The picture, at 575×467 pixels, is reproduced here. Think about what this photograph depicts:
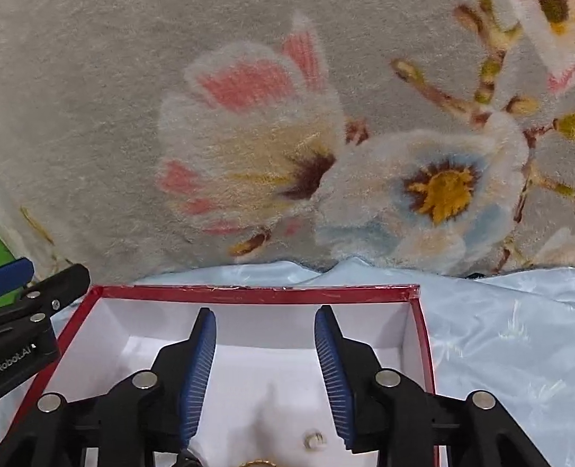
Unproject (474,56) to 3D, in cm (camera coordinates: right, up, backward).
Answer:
(13.6, 12.6, -18.2)

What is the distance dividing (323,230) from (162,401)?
26.4 centimetres

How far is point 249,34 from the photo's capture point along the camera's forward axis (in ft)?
0.636

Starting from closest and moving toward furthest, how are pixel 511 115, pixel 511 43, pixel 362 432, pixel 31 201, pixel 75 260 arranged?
pixel 362 432, pixel 511 43, pixel 511 115, pixel 31 201, pixel 75 260

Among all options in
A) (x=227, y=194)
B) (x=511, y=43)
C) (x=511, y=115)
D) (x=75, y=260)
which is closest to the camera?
(x=511, y=43)

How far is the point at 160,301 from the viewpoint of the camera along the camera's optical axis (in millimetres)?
302

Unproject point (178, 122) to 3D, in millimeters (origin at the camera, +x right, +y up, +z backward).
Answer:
(-87, 90, -245)

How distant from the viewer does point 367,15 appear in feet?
0.588

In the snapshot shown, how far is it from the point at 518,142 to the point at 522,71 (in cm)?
6.4

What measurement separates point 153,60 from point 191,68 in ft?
0.105

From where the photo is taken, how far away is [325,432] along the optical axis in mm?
243

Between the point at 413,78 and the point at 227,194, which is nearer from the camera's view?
the point at 413,78

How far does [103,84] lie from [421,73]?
249mm

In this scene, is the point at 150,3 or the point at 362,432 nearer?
the point at 362,432

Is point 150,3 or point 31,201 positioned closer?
point 150,3

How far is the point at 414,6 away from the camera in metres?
0.169

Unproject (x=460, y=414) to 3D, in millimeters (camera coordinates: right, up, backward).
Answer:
(45, -45, -66)

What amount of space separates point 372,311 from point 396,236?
0.282ft

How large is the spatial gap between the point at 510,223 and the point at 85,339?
1.540 feet

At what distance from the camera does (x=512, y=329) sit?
26.8 cm

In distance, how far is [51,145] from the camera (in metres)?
0.264

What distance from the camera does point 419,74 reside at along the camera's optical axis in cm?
20.4

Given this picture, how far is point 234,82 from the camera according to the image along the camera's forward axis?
220mm
